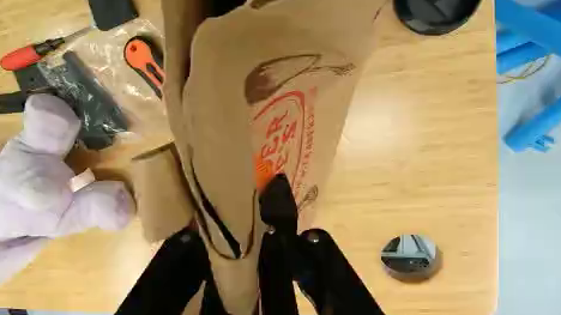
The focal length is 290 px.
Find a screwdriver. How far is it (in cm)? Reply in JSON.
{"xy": [25, 56], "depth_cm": 42.5}
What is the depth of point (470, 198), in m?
0.37
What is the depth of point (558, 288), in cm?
103.0
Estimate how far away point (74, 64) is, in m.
0.43
